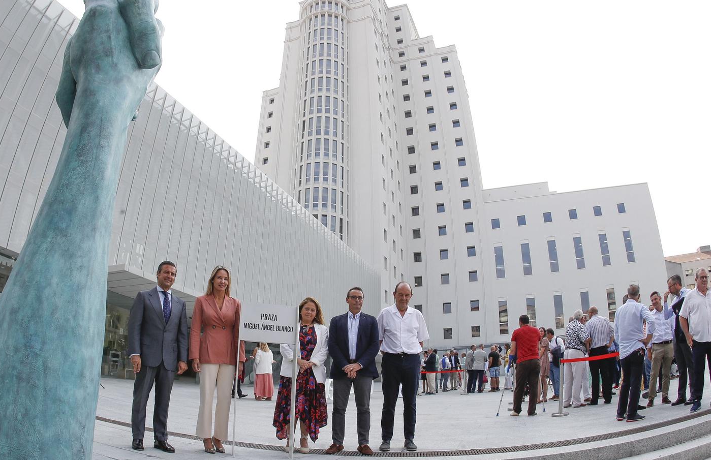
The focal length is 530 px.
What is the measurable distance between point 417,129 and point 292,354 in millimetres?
58456

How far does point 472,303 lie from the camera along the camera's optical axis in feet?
172

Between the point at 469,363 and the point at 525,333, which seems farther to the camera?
the point at 469,363

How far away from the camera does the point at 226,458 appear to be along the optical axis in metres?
5.04

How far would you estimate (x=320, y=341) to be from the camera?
614cm

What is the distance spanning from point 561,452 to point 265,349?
10322mm

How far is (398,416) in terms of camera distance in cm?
1072

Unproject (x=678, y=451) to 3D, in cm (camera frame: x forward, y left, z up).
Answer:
(563, -321, -222)

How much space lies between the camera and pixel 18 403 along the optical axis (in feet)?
11.0

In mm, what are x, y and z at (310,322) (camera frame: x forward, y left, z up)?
(6231, 551, -1095)

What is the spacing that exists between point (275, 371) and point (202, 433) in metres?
17.2

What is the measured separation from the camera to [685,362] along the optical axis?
8.27m

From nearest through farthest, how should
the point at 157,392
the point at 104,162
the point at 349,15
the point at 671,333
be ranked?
the point at 104,162 → the point at 157,392 → the point at 671,333 → the point at 349,15

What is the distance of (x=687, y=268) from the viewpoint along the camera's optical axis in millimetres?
82638

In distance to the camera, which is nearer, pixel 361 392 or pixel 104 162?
pixel 104 162

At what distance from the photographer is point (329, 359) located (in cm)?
684

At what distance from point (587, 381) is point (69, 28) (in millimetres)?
19332

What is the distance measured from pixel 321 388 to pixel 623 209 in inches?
1990

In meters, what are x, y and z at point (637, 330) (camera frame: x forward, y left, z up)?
(7.91, -3.97, -1.42)

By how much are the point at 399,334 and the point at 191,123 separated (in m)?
19.5

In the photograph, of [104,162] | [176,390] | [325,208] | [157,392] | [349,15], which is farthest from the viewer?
[349,15]

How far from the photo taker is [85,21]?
15.0 ft
